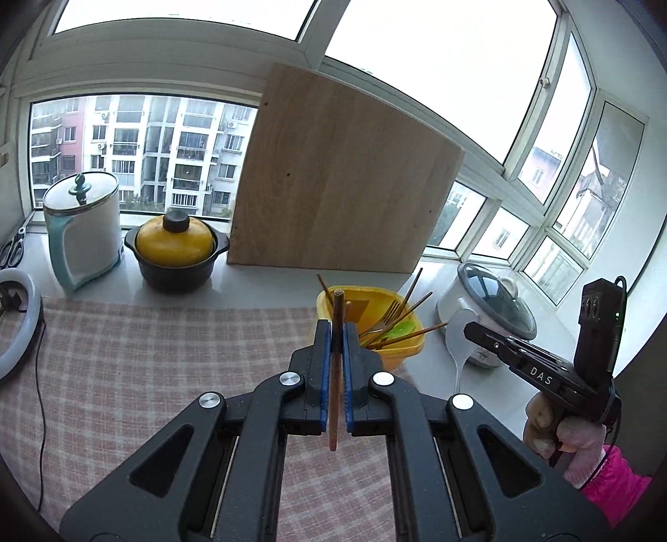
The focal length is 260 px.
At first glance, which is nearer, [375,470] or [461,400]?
[461,400]

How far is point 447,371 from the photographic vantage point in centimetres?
48.2

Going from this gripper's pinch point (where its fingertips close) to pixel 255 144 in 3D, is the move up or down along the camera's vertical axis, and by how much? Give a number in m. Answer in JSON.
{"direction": "up", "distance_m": 0.247}

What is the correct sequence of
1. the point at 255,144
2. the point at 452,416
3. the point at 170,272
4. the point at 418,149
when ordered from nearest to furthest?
1. the point at 452,416
2. the point at 170,272
3. the point at 255,144
4. the point at 418,149

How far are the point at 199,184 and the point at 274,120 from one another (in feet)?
0.83

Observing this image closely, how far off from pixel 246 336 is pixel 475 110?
922 millimetres

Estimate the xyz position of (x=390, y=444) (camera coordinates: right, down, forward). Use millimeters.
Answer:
(17, 54, 62)

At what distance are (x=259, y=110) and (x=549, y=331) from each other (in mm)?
1418

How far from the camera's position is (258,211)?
1.584 ft

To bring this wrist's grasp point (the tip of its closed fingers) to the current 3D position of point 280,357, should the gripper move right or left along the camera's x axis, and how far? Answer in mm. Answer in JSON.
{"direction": "left", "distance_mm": 85}

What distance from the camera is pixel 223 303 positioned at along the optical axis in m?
0.43

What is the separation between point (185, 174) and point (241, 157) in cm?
13.8

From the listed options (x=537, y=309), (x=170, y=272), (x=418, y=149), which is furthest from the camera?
(x=537, y=309)

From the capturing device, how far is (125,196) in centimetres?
44.5

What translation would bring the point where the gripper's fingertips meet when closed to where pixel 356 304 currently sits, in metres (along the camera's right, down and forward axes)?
(0.033, 0.027, 0.252)

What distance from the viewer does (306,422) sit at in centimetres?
6.3

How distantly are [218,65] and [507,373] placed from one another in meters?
0.97

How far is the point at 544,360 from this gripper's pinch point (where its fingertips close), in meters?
0.17

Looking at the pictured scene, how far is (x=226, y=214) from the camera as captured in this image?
595 mm

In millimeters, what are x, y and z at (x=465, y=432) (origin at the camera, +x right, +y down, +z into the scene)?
(35, 45, 50)

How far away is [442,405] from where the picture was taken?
68mm

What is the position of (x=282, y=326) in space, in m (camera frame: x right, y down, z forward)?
(-0.091, 0.111, 0.437)

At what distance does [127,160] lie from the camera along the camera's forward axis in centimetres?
40.1

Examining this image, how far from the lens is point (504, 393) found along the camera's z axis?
1.570 ft

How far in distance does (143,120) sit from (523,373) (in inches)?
27.83

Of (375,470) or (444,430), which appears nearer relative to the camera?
(444,430)

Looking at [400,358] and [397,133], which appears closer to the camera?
[400,358]
